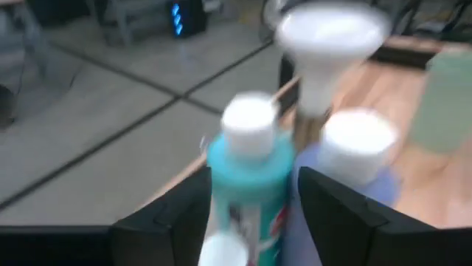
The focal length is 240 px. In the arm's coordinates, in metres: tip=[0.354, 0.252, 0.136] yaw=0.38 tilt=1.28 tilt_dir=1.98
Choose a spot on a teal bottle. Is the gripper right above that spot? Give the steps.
Teal bottle: at (248, 176)
Spot straight below the gripper: (260, 203)
Gap right in the picture ≈ -0.006 m
Gap up in the picture ≈ 0.008 m
Picture right, in the arm's axes = (cos(yaw), sin(yaw)) = (cos(0.38), sin(0.38)) = (0.929, 0.371)
Picture up, in the arm's axes = (-sin(yaw), cos(yaw)) = (-0.371, 0.929)
Move = gap right × picture right + gap up × picture up = -0.006 × (0.929, 0.371) + 0.008 × (-0.371, 0.929) = (-0.009, 0.005) m
Target = tip + move = (0.354, 0.252) + (-0.009, 0.005) = (0.345, 0.257) m
Length of the move = √((-0.009)² + 0.005²) = 0.010 m
Lined up (within 0.02 m)? 0.010 < 0.02, so yes
